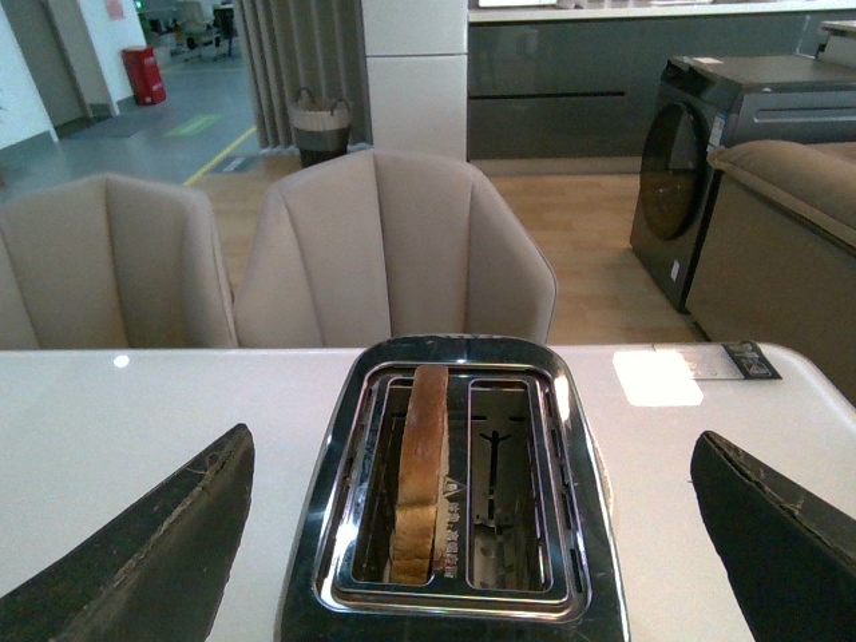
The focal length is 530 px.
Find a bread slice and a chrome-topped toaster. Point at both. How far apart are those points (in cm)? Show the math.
Bread slice: pixel (421, 468), depth: about 24.4 cm
Chrome-topped toaster: pixel (589, 537), depth: about 24.9 cm
Difference in the image plane: about 8.5 cm
Depth difference = 24.9 - 24.4 = 0.5 cm
Distance = sqrt(difference in the image plane^2 + depth difference^2) = sqrt(8.5^2 + 0.5^2) = 8.5 cm
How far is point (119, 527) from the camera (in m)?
0.071
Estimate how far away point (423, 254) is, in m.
0.883
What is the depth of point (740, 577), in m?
0.087
